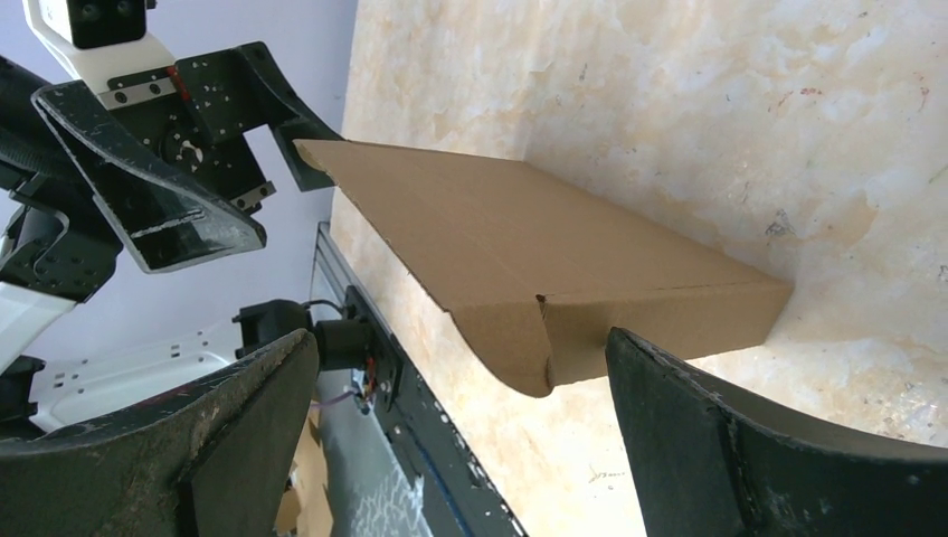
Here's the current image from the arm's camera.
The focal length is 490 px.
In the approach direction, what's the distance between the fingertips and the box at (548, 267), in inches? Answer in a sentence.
Only counting the approach direction, the box at (548, 267) is forward of the fingertip plane by 0.9 inches.
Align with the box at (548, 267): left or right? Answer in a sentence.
To grasp the box at (548, 267), the jaws have to slide right.
